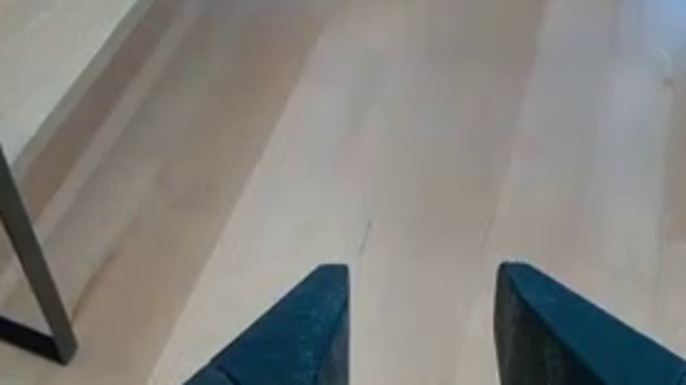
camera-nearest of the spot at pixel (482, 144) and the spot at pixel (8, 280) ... spot at pixel (8, 280)
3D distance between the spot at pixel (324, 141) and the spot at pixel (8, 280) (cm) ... 19.0
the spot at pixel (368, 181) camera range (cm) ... 46.8
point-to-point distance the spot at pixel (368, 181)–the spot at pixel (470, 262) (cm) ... 7.5
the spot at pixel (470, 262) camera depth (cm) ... 44.6
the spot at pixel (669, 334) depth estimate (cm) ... 43.6
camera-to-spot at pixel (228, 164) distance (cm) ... 46.3
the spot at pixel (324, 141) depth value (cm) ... 48.0
